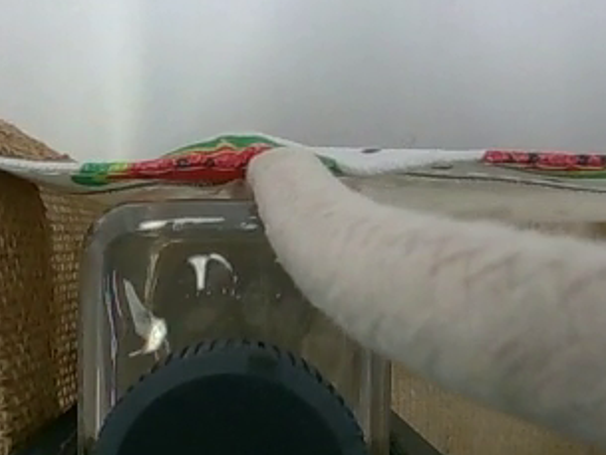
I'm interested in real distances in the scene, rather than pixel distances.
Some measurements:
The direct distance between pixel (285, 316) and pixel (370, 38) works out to 187 mm.
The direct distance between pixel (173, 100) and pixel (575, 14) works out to 139 mm.
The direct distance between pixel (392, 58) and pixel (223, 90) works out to 59 mm.
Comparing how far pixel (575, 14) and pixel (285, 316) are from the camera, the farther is pixel (575, 14).
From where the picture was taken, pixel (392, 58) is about 280 mm away.
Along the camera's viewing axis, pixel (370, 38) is 280 mm out.
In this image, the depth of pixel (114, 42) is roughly 280 mm.
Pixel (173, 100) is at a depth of 278 mm.
